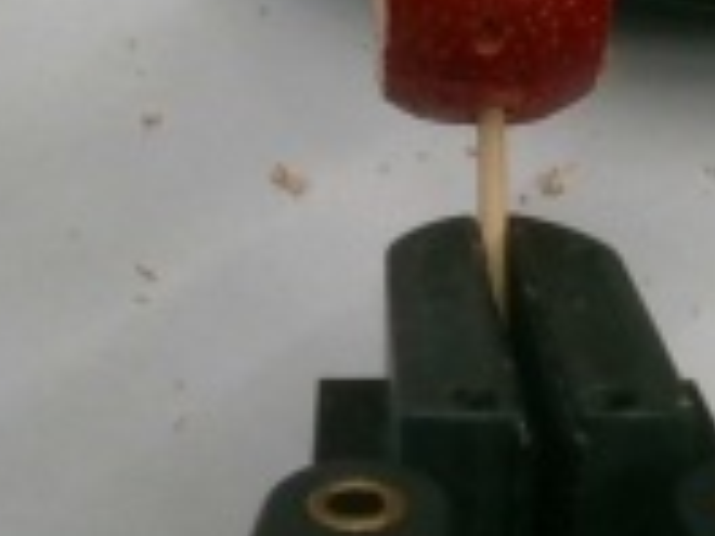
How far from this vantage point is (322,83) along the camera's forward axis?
0.177 metres

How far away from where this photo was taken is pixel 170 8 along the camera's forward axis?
18.2 cm

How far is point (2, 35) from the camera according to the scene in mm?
175

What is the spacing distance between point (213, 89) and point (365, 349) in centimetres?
4.8

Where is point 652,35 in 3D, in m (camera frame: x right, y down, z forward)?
(0.048, -0.038, 0.191)

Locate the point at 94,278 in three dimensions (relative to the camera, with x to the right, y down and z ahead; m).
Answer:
(-0.034, 0.001, 0.154)

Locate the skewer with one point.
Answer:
[484, 181]

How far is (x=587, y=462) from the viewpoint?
0.073 m

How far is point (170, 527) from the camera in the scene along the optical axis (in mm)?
137

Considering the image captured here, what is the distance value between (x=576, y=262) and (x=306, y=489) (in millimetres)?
31

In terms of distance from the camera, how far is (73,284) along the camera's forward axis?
153mm

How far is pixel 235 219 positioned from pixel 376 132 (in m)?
0.026

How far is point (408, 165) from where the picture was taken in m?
0.170

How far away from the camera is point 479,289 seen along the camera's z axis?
9.1cm
